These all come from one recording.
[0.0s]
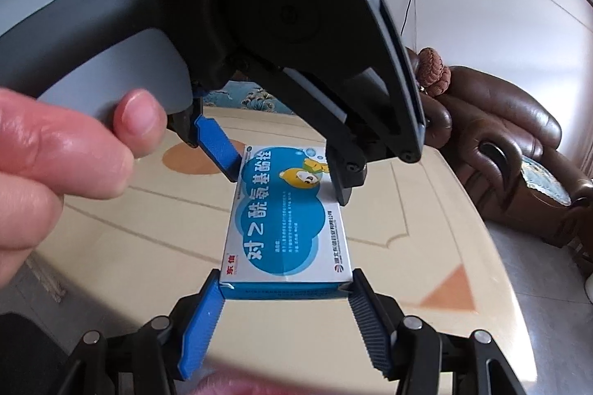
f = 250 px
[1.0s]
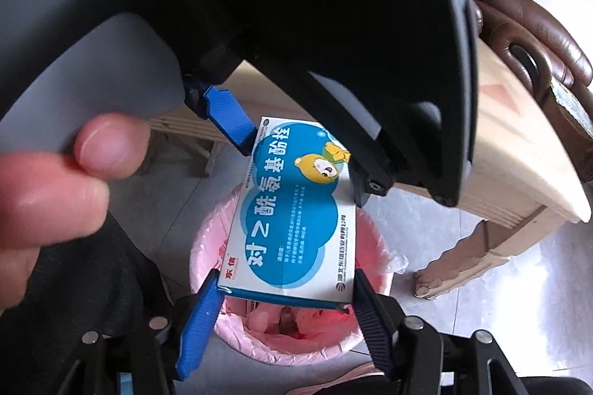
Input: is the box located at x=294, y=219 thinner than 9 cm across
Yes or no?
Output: yes
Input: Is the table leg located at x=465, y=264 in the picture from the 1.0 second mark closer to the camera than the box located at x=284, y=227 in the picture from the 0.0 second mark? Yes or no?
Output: no
